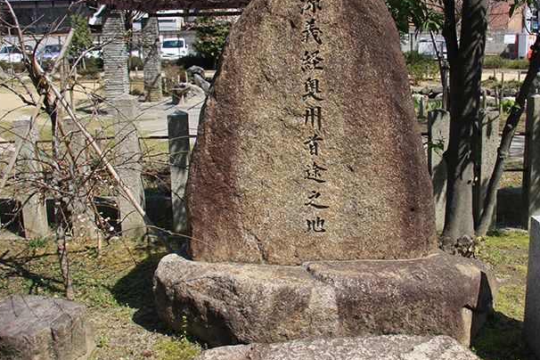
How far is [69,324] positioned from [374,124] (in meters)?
2.34

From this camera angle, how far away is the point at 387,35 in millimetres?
3894

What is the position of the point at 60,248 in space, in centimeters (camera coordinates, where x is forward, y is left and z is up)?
(505, 179, -58)

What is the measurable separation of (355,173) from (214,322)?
138 centimetres

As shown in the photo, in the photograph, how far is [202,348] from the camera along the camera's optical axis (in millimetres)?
3962

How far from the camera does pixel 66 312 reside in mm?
3704

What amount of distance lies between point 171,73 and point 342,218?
19.7 meters

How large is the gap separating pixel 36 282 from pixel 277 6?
317 centimetres

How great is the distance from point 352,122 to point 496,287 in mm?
1762

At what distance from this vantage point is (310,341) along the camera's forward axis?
348 cm

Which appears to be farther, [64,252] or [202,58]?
[202,58]

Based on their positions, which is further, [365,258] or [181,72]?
[181,72]

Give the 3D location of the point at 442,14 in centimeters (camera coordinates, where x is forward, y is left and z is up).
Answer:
(515, -162, 155)

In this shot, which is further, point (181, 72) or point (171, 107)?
point (181, 72)

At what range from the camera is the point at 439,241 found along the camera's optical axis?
538 centimetres

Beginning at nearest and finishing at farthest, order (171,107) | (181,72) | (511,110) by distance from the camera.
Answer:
(511,110)
(171,107)
(181,72)

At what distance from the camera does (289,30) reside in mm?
3872

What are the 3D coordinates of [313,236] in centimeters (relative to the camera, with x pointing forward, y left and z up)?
(400, -31, -40)

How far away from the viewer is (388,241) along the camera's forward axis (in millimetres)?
3984

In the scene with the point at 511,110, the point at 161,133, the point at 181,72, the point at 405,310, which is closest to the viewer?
the point at 405,310

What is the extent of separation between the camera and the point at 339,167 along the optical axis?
12.9ft

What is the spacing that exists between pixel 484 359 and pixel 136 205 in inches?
111

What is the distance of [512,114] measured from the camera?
5385 mm
